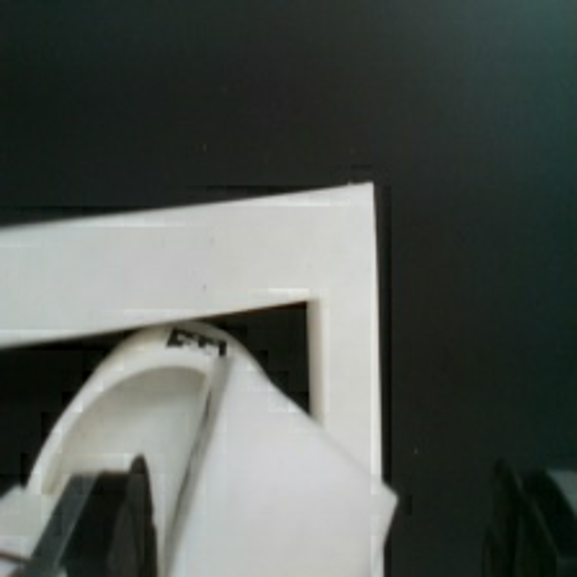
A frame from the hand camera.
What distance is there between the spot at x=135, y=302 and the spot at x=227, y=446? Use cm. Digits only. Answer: 6.8
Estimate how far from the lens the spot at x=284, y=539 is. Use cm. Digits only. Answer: 7.5
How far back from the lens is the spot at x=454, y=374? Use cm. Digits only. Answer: 17.7
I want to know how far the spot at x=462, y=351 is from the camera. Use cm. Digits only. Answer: 17.7
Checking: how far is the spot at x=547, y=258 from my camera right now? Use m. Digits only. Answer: 0.179
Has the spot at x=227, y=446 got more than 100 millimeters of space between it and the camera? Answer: nope
